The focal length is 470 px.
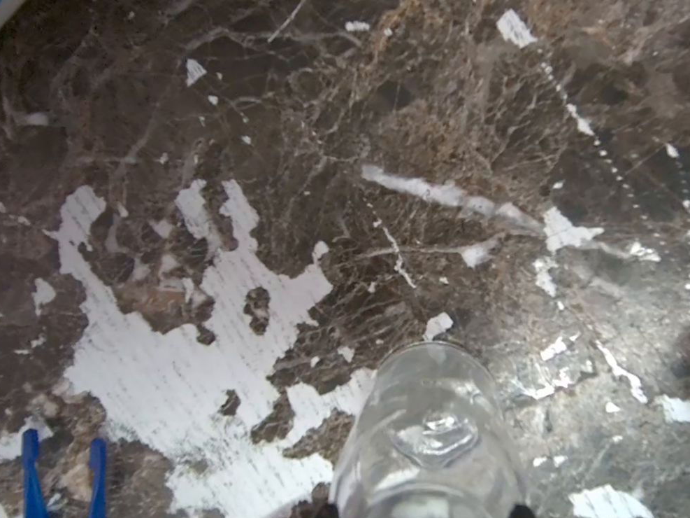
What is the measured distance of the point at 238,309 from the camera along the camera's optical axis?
0.531ft

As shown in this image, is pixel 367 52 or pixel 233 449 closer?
pixel 367 52

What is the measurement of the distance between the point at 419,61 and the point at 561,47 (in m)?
0.041

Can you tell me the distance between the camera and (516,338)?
143mm

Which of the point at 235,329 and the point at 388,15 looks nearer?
the point at 388,15

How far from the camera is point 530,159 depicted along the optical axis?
13.3 cm

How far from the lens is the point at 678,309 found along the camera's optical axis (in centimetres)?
13.0

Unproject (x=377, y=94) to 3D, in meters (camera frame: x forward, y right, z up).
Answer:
(0.140, 0.011, 0.046)

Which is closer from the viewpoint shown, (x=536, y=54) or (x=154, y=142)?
(x=536, y=54)

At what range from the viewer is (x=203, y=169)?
156 mm

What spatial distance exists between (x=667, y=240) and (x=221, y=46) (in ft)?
0.473

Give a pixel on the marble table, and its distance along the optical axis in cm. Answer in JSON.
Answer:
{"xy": [493, 97], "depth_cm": 13.3}

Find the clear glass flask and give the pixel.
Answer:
(428, 425)

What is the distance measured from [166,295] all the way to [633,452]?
16.1 cm

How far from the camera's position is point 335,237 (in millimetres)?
151

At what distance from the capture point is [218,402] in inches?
6.66

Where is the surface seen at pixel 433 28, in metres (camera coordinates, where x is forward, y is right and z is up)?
(0.134, 0.026, 0.062)

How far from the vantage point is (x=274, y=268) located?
0.514 feet

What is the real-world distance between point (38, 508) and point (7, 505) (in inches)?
0.73
